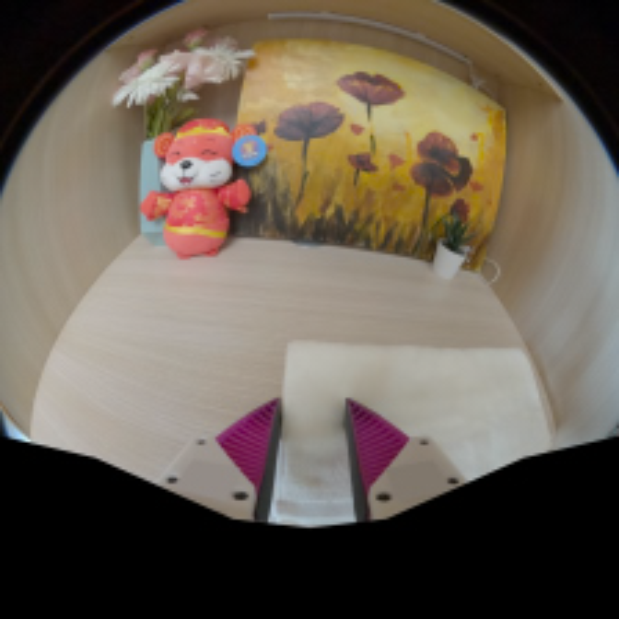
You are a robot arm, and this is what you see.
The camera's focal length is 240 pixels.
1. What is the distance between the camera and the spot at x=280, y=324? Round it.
10 inches
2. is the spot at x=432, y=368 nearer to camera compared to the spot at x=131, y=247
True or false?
true
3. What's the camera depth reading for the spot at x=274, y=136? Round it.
12 inches
